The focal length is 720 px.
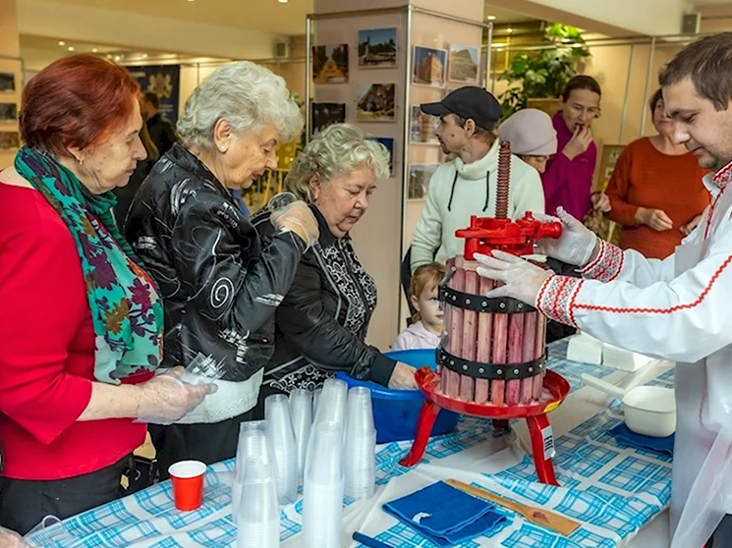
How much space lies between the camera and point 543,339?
1.37 metres

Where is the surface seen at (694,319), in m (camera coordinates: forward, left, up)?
(1.12, -0.52, -0.07)

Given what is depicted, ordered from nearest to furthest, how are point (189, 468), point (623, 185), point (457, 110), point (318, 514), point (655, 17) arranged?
point (318, 514) → point (189, 468) → point (457, 110) → point (623, 185) → point (655, 17)

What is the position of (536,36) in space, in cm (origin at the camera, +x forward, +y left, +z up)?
(810, -192, 266)

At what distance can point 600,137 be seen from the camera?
767 cm

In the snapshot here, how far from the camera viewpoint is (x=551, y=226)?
1515 mm

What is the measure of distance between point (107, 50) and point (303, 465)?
39.2 feet

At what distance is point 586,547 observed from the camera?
45.7 inches

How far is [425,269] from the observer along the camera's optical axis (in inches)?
98.0

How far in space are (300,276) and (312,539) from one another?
28.6 inches

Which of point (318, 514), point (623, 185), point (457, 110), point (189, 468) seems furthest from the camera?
point (623, 185)

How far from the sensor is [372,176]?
181 cm

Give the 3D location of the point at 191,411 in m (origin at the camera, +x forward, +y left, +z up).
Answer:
(1.38, 0.34, -0.26)

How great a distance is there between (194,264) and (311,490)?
54cm

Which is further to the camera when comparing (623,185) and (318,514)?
(623,185)

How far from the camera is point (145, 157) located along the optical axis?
53.6 inches

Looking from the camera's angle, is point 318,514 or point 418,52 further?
point 418,52

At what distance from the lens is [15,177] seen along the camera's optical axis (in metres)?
1.17

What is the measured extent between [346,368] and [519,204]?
130cm

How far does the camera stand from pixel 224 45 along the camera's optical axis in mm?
10093

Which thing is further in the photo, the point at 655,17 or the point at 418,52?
the point at 655,17

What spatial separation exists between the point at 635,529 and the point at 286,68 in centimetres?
919

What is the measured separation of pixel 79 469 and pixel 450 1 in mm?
3289
